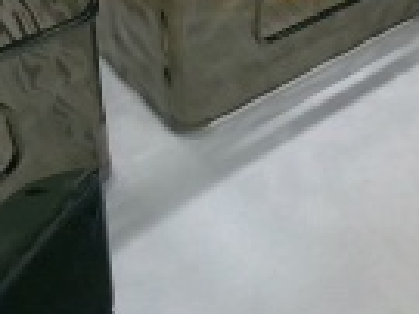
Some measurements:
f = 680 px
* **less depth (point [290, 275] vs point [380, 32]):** Point [290, 275].
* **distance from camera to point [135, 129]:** 11 inches.
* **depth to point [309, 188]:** 10 inches.
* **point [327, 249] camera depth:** 9 inches.
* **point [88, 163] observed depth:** 9 inches.
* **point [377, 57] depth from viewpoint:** 12 inches.
